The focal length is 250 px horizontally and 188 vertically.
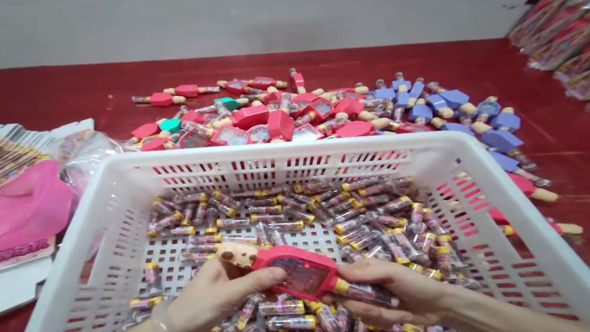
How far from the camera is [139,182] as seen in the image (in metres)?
0.412

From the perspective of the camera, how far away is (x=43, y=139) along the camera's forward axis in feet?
1.986

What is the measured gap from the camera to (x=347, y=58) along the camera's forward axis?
1007 mm

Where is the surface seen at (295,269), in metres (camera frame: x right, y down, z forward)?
(0.000, 0.136, 0.237)

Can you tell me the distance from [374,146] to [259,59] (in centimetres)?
78.8

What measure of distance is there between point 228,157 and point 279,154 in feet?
0.285

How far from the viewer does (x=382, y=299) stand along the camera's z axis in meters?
0.239

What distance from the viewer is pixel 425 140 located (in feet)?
1.501

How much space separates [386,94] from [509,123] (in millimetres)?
313

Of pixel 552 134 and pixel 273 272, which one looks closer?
pixel 273 272

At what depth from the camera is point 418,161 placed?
1.675ft

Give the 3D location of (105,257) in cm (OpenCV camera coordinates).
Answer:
(-28.0, 17.9, 31.5)

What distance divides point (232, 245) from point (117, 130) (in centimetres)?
70.1

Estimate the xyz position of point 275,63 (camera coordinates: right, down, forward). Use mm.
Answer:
(-81, -487, 975)

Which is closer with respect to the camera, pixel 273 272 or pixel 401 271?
pixel 273 272

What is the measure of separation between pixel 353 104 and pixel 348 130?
4.83 inches

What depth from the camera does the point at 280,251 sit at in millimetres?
243

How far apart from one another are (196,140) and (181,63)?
662 millimetres

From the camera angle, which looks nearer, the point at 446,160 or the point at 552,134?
the point at 446,160

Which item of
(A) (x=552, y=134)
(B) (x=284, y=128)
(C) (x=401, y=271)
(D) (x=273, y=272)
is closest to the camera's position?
(D) (x=273, y=272)

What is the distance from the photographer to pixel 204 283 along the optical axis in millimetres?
204

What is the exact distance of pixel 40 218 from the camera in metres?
0.431

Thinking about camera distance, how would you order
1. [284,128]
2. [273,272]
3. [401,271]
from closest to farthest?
[273,272]
[401,271]
[284,128]
